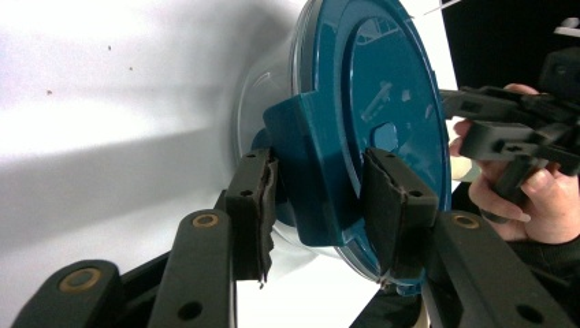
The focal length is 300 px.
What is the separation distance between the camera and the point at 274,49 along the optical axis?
18.4cm

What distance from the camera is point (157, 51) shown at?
0.13 metres

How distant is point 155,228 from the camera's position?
118 millimetres

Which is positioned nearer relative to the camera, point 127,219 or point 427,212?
point 427,212

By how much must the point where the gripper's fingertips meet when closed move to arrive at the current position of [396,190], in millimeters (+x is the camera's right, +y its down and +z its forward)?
(17, -1, -39)

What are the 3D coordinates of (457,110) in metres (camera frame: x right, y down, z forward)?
(0.137, -0.045, 0.242)

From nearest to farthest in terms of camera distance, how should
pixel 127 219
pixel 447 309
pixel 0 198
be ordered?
pixel 447 309 → pixel 0 198 → pixel 127 219

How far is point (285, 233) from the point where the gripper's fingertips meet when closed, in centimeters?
6.2

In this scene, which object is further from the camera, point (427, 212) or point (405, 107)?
point (405, 107)

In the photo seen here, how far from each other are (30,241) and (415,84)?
0.582ft

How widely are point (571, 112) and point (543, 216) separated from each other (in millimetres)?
88

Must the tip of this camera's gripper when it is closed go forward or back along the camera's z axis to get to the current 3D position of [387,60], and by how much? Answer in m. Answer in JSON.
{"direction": "forward", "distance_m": 0.021}

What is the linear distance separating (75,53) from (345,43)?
97 mm

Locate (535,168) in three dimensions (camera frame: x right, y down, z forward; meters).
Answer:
(0.184, 0.003, 0.220)

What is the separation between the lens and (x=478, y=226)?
0.07 meters

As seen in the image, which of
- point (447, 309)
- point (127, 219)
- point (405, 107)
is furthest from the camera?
point (405, 107)

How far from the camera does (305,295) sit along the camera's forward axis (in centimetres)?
17.8

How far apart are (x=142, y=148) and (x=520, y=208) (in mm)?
296

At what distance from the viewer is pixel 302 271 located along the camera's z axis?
7.03 inches

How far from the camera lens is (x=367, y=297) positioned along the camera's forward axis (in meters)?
0.23

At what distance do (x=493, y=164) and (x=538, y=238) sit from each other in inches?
2.96

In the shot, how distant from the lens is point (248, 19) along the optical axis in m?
0.17

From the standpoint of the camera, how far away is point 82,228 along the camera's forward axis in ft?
0.33

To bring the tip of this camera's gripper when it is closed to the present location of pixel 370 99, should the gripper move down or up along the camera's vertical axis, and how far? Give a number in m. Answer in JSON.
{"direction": "up", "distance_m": 0.033}

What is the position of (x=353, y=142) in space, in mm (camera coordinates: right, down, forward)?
(22, -7, 101)

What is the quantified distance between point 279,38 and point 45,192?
0.494ft
